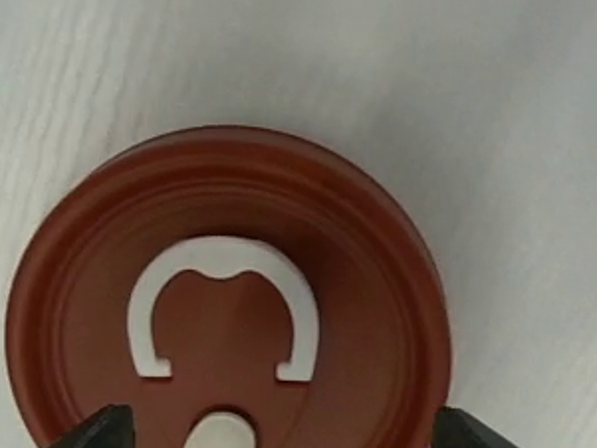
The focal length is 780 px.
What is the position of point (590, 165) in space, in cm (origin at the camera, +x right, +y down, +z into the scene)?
(7.2, -1.4, 19.5)

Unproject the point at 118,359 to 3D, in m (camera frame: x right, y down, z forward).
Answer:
(-0.046, 0.035, 0.196)

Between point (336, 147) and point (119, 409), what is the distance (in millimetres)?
88

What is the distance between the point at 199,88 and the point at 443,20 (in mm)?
60

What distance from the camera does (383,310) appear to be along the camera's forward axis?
0.625 feet

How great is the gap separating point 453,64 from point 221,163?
6.0 cm

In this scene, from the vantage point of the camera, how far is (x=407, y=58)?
19.2cm

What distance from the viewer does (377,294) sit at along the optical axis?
190mm

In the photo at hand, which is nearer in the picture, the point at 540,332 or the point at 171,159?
the point at 171,159

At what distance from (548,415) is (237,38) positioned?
0.423 feet

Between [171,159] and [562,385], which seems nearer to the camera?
[171,159]

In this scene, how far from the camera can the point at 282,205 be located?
0.609 feet

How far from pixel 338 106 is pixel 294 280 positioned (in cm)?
4.4

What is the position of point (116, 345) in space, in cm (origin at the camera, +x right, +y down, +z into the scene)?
(-4.7, 3.1, 19.6)

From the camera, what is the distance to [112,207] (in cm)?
18.7

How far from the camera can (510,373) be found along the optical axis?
20.8 centimetres

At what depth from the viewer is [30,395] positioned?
19.7cm

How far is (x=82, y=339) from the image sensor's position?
0.196 metres

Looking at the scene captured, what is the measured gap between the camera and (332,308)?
191 millimetres

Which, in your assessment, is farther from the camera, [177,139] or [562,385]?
[562,385]
